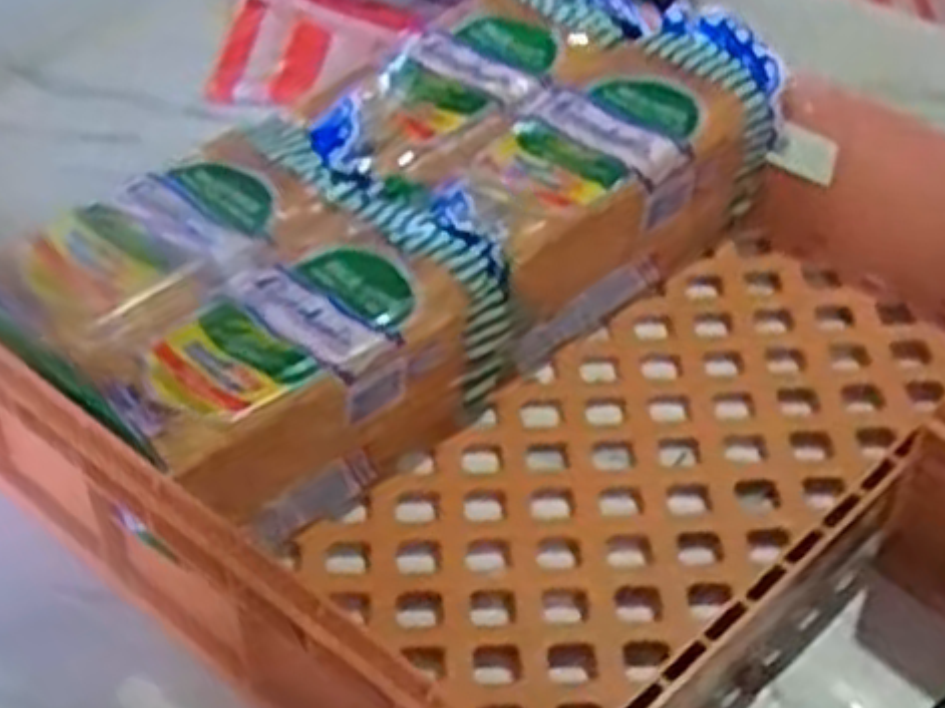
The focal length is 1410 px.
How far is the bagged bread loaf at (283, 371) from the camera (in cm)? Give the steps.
Opposite edges: (182, 487), (477, 236)
Physical span ~ 22.5 cm
Apparent span = sqrt((477 - 182)**2 + (487 - 236)**2) = 387 px
Depth = focal length * physical span / apparent span = 1410 * 22.5 / 387 = 82.0 cm
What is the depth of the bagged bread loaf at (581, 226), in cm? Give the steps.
Opposite edges: (450, 245), (734, 57)
Physical span ~ 22.6 cm
Apparent span = sqrt((734 - 450)**2 + (245 - 57)**2) = 341 px
Depth = focal length * physical span / apparent span = 1410 * 22.6 / 341 = 93.4 cm
